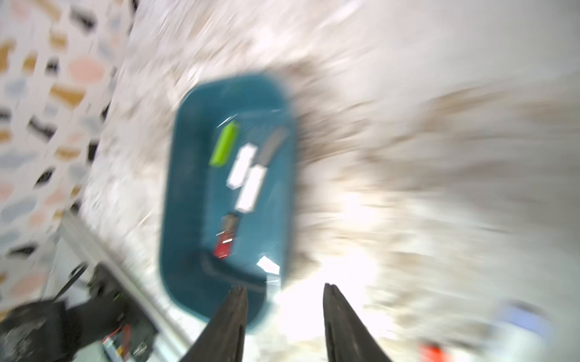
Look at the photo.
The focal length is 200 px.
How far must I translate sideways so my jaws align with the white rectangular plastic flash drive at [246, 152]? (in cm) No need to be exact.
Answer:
left by 5 cm
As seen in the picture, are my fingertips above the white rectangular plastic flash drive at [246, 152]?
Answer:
no
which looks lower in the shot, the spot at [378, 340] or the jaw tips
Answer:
the spot at [378, 340]
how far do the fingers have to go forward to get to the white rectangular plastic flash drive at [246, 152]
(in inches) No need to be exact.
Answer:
8 in
